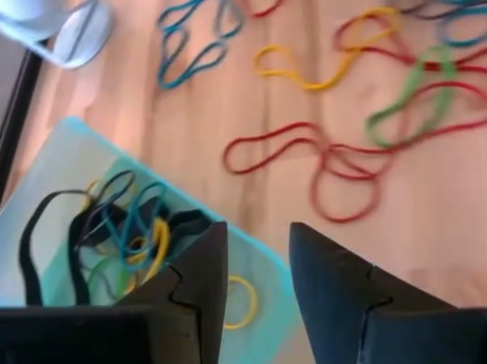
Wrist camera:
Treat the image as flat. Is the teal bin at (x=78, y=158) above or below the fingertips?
In the image, the teal bin at (x=78, y=158) is above the fingertips.
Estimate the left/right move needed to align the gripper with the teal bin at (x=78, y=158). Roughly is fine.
Approximately 6 inches left.
